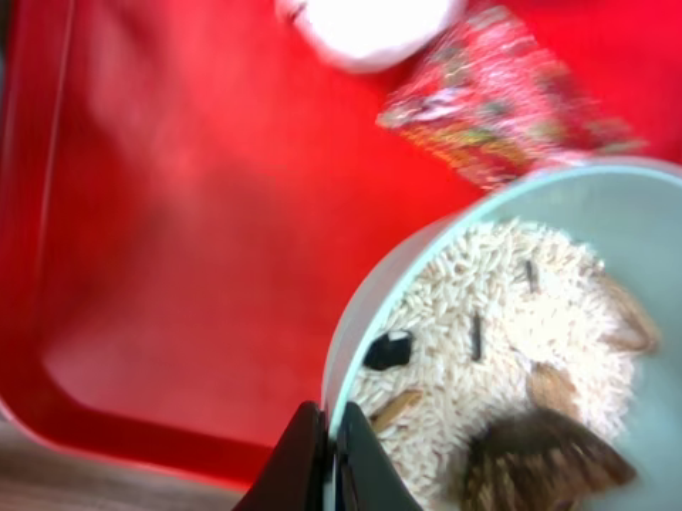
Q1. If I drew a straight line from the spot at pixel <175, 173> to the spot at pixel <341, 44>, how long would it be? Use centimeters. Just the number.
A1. 8.7

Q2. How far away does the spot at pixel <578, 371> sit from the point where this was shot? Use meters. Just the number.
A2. 0.127

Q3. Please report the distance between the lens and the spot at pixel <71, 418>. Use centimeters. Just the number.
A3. 19.9

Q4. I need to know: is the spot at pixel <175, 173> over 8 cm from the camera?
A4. yes

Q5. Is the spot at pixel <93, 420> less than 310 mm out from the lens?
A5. yes

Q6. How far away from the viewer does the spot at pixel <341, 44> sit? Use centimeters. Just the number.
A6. 16.6

